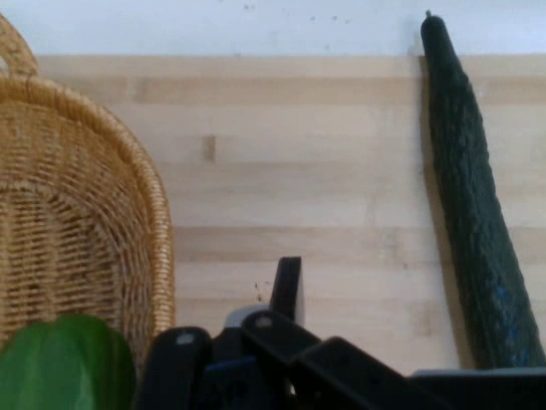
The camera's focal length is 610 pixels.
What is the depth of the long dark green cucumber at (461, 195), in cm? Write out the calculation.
True size ~ 3.6 cm
Edges: (440, 201), (495, 187)
Size in pixels = sqrt((495 - 440)**2 + (201 - 187)**2) = 57 px
Depth = focal length * true size / size in pixels = 610 * 3.6 / 57 = 38.5 cm
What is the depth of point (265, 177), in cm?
42.6
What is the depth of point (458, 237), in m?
0.39
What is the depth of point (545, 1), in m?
0.50
